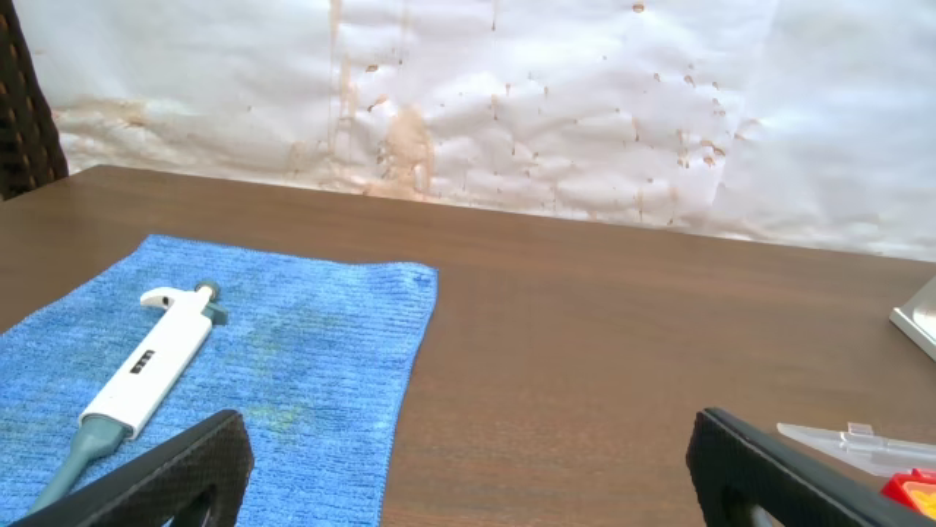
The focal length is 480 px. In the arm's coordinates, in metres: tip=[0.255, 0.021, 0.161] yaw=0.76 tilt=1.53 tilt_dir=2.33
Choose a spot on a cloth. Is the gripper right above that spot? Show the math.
Cloth: pixel (303, 365)
Spot straight below the gripper: below the picture
Gap right in the picture ~ -0.110 m
Gap up in the picture ~ 0.192 m
Picture right, in the arm's axes = (cos(yaw), sin(yaw)) = (cos(0.76), sin(0.76)) = (0.725, 0.689)
Picture up, in the arm's axes = (-sin(yaw), cos(yaw)) = (-0.689, 0.725)
Move = gap right * picture right + gap up * picture up = -0.110 * (0.725, 0.689) + 0.192 * (-0.689, 0.725) = (-0.212, 0.063) m
Goal = tip + move = (0.255, 0.021) + (-0.212, 0.063) = (0.043, 0.084) m
Distance to move = sqrt((-0.212)**2 + 0.063**2) = 0.221 m
Lined up (within 0.02 m)? 0.221 >= 0.02, so no
